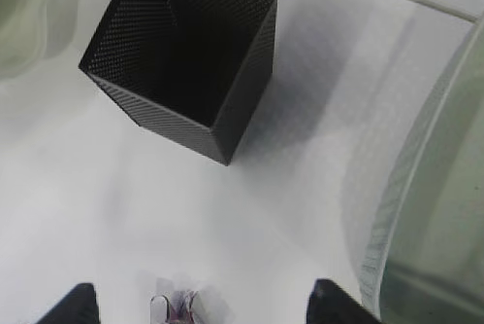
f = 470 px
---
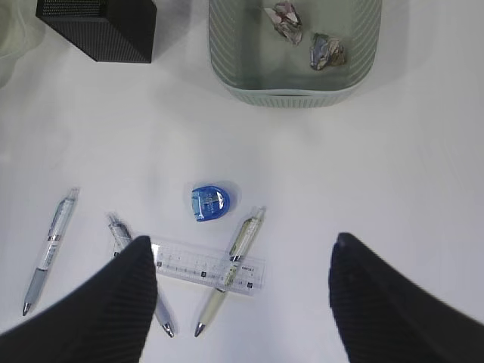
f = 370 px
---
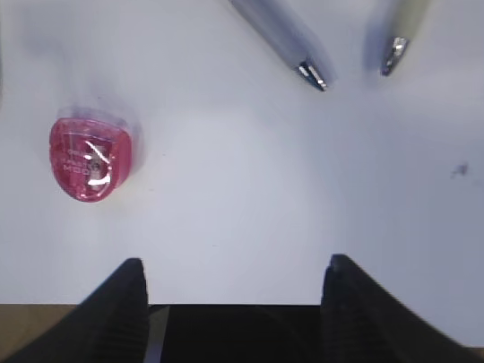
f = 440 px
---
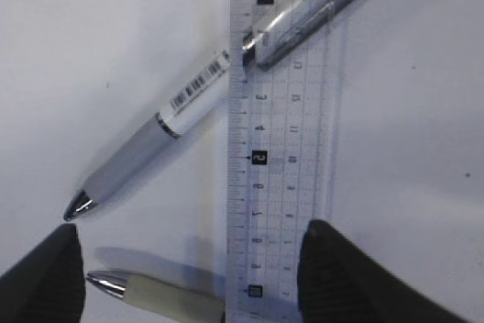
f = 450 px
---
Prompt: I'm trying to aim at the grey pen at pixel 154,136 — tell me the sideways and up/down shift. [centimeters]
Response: 1cm left; 1cm up

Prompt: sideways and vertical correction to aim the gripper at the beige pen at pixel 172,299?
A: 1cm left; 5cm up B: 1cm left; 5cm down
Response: B: 1cm left; 5cm down

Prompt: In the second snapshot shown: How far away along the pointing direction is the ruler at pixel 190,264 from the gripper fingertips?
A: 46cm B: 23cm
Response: B: 23cm

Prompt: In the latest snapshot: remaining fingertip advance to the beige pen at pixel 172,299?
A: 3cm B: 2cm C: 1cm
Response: A: 3cm

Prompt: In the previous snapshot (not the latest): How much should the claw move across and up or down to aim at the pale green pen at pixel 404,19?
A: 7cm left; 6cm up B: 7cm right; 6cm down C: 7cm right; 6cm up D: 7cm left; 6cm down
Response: C: 7cm right; 6cm up

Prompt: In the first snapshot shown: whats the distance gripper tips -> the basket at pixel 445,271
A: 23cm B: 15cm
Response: A: 23cm

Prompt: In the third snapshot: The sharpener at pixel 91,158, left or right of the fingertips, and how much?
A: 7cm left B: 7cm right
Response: A: 7cm left

